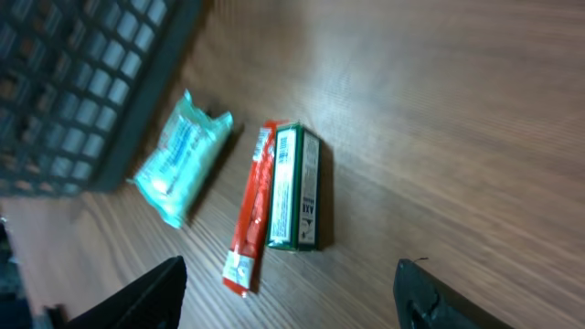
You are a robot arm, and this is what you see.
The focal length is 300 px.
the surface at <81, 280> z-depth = 393mm
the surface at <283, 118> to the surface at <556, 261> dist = 214mm
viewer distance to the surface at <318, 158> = 242mm
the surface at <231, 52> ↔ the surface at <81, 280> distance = 359mm
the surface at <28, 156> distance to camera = 308mm
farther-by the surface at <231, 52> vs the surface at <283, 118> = 65mm
